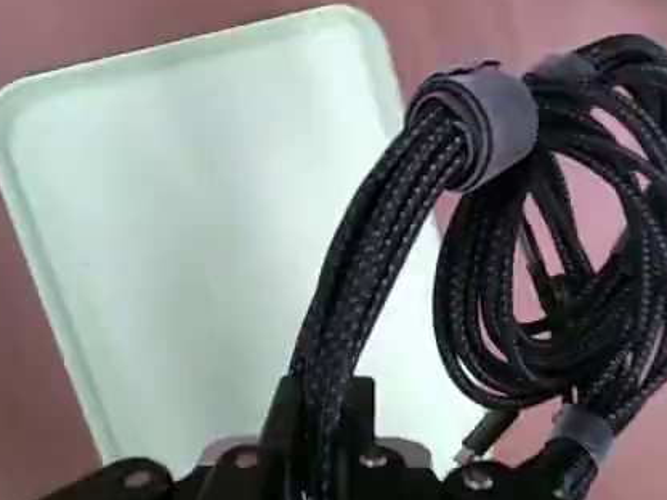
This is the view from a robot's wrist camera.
**Question:** How far is point <116, 324> from where the picture was taken, in centimetres?
**Answer:** 42.5

**Question:** What's the difference between how far point <10, 364> is and how far point <486, 265> is from the camera, in centimetres?
**Answer:** 25.3

**Question:** Camera-to-point <587, 236> range, in centimetres?
**Answer:** 45.4

**Question:** What's the depth of point <654, 178> in this frame, in centimetres?
**Answer:** 15.8

**Question:** How distant is point <654, 178> from point <486, 265>, in centimetres?
**Answer:** 5.0

**Question:** How far back from the lens is point <443, 125>, in centimetres?
**Answer:** 13.4

**Question:** Where along the depth axis is point <419, 457>, counting from the camera, in centimetres?
**Answer:** 14.3

